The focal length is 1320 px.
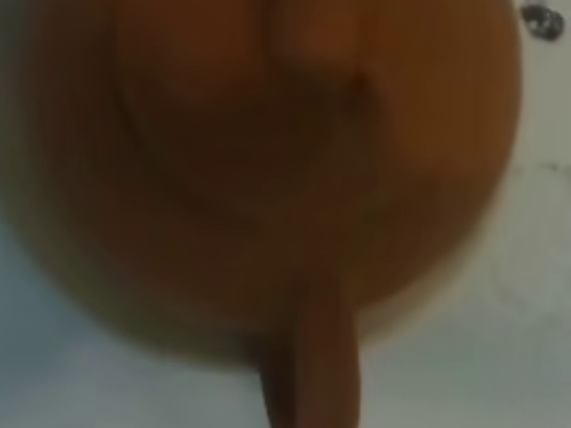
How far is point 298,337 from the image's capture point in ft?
0.683

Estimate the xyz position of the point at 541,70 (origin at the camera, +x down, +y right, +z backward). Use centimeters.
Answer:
(-3.0, 5.4, -27.8)

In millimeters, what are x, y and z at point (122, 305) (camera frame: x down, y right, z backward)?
(17, -30, -242)

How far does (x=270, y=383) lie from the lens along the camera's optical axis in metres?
0.238

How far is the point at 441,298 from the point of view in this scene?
27.2 cm

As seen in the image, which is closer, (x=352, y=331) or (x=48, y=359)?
(x=352, y=331)

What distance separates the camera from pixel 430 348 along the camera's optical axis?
0.888ft

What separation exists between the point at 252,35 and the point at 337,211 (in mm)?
30

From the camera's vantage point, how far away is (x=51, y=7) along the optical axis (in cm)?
21.2

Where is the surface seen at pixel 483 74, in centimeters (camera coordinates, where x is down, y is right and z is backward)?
(-2.3, 3.2, -21.3)

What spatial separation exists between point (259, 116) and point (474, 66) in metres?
0.039

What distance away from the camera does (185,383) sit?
26.2 centimetres

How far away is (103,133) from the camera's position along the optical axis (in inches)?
7.99

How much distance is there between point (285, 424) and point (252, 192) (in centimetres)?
4.6

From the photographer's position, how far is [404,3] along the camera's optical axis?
8.09 inches

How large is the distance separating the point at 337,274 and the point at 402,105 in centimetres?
2.9

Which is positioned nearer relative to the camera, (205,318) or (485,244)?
(205,318)

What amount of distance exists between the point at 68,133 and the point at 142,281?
0.027 metres

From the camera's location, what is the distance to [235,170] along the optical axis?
0.197m

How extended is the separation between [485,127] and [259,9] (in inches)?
1.72
